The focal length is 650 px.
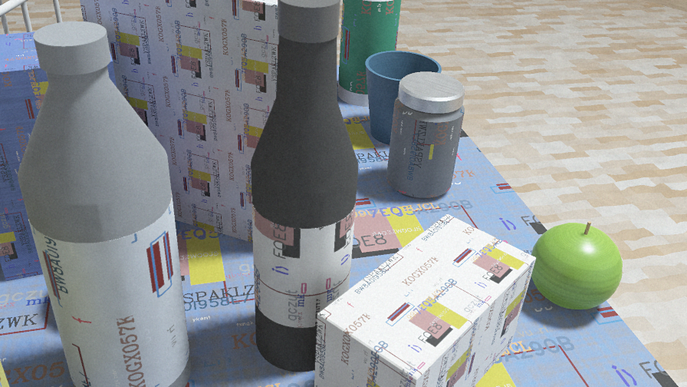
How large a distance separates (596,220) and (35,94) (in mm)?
1683

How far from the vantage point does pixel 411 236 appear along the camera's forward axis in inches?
21.26

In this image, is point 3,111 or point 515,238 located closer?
point 3,111

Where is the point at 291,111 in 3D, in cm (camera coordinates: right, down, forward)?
(-2.6, -4.1, 32.9)

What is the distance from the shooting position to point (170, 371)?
37.9cm

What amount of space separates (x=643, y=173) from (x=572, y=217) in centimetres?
39.4

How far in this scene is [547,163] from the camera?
2069 mm

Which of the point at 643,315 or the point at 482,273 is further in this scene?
the point at 643,315

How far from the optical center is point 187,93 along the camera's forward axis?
1.528 feet

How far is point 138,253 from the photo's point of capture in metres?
0.321

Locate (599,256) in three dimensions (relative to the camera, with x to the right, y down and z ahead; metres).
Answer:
(0.174, 0.043, 0.444)

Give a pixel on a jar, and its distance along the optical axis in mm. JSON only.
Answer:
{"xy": [425, 134], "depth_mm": 542}

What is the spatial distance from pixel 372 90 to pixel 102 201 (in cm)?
38.3

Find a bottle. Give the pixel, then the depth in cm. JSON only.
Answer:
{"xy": [103, 220], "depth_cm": 30.1}

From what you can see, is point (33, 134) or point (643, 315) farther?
point (643, 315)

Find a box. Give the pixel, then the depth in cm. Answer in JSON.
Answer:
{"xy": [426, 313], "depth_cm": 35.7}

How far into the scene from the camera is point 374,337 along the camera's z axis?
340mm

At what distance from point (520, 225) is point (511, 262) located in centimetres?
17.2

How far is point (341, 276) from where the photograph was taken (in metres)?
0.386

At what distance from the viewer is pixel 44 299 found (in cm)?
45.7
